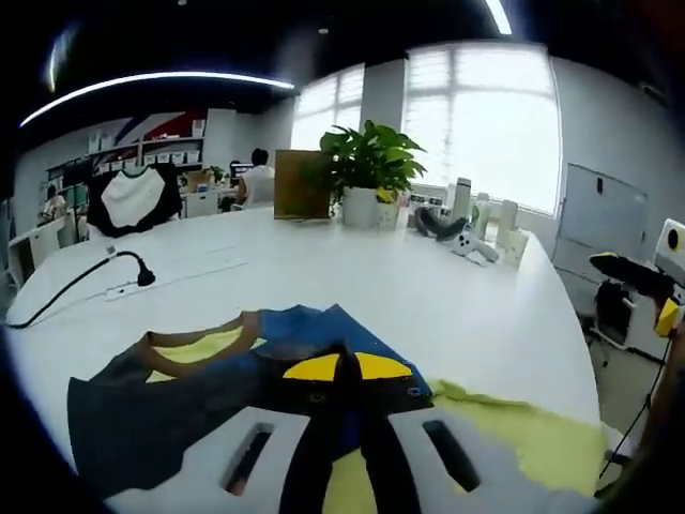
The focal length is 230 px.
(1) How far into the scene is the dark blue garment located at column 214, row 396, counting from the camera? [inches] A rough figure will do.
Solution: Roughly 5 inches.
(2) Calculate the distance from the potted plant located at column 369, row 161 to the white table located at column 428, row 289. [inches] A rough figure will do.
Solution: 19 inches
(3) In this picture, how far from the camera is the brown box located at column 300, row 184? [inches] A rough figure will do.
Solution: About 30 inches.
